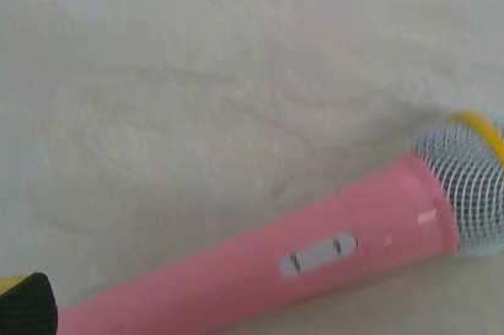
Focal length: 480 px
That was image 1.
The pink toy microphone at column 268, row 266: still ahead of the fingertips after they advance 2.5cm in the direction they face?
Yes
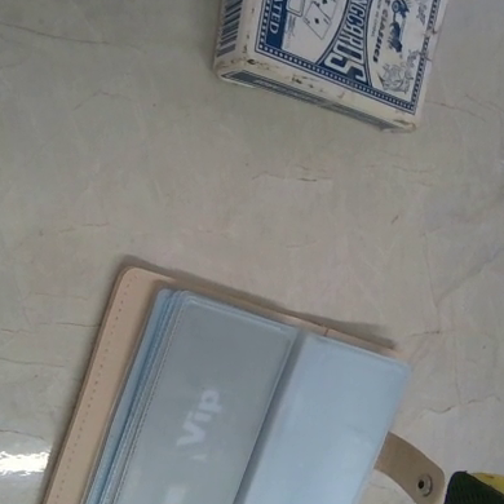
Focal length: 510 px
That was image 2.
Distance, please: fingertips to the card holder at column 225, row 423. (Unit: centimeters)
11.1
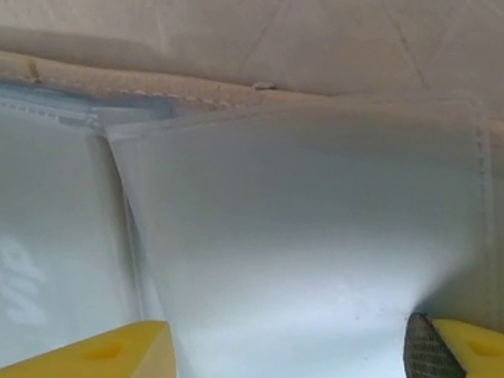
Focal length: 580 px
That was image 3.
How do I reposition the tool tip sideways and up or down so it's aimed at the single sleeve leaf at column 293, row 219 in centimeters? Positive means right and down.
[+0.0, -2.0]
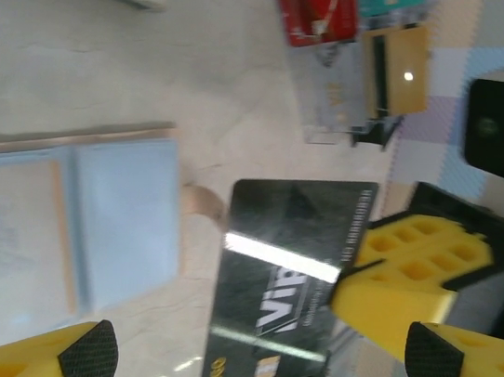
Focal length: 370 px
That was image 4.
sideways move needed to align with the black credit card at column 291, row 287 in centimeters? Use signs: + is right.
+1.1
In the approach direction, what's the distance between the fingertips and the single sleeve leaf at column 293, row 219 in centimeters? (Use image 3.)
0.8
